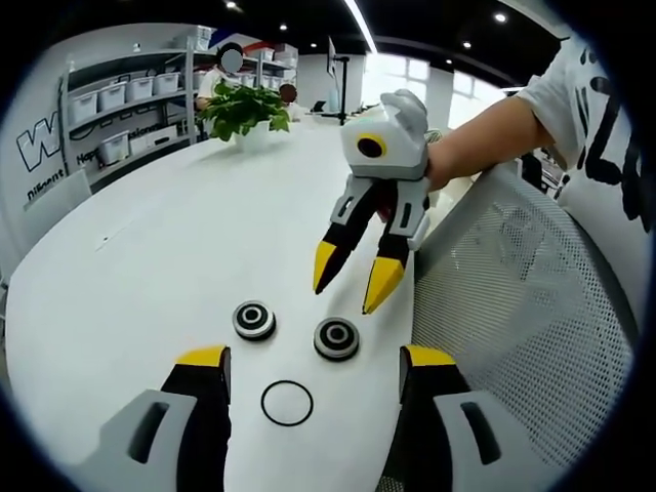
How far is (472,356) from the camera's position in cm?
16.0

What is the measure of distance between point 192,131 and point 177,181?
1.976 m

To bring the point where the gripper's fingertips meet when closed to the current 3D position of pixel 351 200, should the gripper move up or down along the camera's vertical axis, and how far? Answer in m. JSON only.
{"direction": "up", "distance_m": 0.111}

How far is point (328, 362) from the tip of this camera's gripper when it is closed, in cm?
8.2

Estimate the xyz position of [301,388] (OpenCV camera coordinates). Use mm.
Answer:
(-20, 120, 161)

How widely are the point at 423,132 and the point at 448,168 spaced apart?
8.2 centimetres

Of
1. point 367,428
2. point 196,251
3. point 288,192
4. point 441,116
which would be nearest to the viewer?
point 367,428

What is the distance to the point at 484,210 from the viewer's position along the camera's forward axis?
22.9 cm

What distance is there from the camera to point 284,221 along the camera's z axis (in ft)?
1.196

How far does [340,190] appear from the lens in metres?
0.487

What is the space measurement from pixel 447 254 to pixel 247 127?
0.752m

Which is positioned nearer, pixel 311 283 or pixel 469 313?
pixel 469 313

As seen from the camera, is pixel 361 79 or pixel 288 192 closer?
pixel 288 192

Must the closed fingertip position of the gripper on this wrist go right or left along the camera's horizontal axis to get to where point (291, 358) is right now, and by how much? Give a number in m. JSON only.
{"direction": "left", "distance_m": 0.034}

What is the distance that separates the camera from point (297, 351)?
0.191 m

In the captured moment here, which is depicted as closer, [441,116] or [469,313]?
[469,313]

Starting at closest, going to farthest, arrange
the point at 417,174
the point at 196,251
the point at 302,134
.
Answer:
the point at 417,174 < the point at 196,251 < the point at 302,134

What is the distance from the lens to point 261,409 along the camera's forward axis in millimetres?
141

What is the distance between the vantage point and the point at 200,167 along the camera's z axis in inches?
24.53

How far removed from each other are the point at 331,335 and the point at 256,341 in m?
0.074

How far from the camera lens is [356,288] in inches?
10.19

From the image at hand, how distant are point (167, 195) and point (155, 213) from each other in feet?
0.335

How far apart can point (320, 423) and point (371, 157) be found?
0.234 metres

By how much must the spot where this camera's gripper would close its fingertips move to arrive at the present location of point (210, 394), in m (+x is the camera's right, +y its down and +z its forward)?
(-0.047, -0.004, -0.054)

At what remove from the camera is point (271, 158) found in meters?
0.682

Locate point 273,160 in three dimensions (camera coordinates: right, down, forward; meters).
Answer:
(-0.170, -0.297, 0.661)

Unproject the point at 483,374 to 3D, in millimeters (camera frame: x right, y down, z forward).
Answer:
(149, 116, 138)
